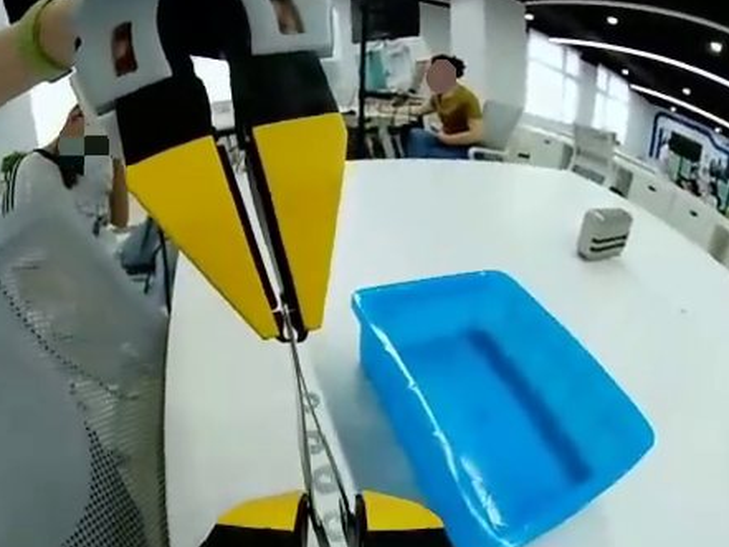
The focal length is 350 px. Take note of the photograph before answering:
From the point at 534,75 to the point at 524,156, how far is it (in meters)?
2.121

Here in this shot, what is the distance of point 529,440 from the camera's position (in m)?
0.177

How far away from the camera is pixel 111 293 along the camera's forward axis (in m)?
0.214

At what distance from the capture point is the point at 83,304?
181 millimetres

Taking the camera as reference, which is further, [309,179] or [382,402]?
[382,402]

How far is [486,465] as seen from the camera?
0.164m

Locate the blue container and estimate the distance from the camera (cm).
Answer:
(508,395), 20.8 cm

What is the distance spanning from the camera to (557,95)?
4196 millimetres

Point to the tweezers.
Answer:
(309,430)

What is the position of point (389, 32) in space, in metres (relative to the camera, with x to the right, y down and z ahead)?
(0.163, -1.277, 1.515)

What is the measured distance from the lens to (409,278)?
1.098 feet

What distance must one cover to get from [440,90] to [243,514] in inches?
82.78

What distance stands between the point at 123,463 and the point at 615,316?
44.7cm

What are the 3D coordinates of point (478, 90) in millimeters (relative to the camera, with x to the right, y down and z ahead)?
(1191, -1902, 3100)

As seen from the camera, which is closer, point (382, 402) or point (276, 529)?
point (276, 529)

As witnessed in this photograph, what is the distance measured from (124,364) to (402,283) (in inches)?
7.88

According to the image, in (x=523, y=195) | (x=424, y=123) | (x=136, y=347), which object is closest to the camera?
(x=136, y=347)

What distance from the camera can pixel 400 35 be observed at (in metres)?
1.494

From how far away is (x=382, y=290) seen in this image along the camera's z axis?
0.715 ft
